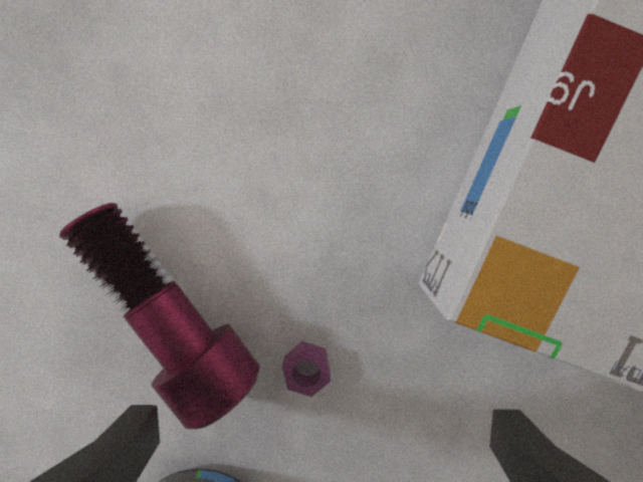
1. Horizontal alignment with the bolt seen at (165, 321) requires moving which way, left or right?
left
2. Horizontal alignment with the spot at pixel (430, 76) requires moving which way, left or right?
right
3. Horizontal alignment with the spot at pixel (533, 42) requires moving which way, left or right?
right
